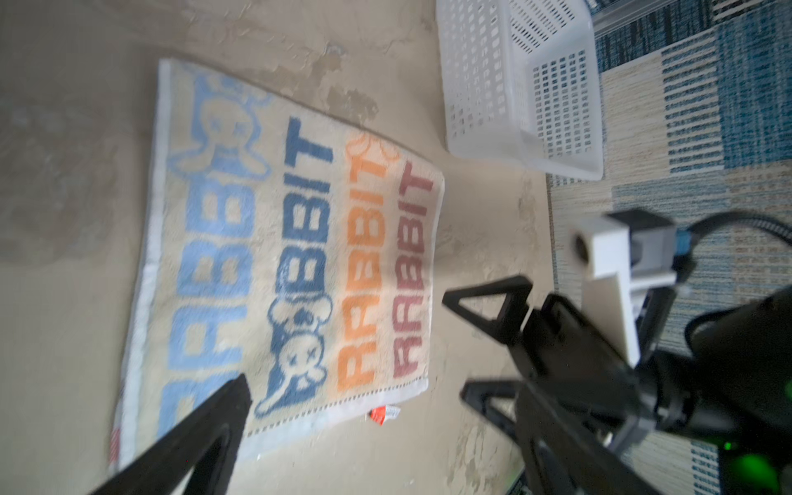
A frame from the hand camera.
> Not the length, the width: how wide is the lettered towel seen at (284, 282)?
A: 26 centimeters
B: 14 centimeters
A
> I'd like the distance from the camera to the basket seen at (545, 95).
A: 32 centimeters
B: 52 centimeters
B
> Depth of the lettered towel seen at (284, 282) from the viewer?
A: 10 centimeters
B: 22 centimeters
B
